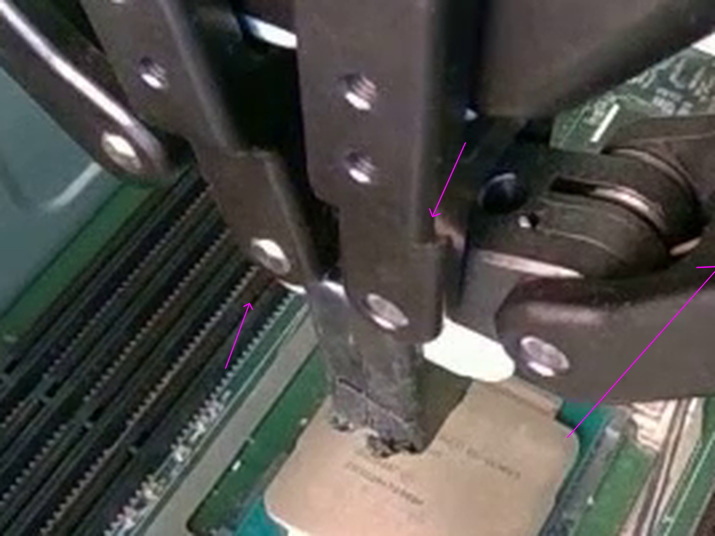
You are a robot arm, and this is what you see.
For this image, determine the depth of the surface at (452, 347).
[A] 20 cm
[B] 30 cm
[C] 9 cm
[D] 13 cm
D
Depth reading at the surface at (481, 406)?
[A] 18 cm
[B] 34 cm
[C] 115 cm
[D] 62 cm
A
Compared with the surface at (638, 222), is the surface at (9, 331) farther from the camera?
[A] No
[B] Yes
B
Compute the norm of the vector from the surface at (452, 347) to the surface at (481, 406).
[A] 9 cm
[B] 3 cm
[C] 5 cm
C
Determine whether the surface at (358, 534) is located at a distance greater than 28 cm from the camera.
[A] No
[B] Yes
A
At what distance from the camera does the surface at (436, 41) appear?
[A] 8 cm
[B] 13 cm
A
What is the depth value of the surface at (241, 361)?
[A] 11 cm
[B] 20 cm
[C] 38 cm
B
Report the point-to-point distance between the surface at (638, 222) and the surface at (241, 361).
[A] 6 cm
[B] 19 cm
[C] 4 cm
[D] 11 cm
D
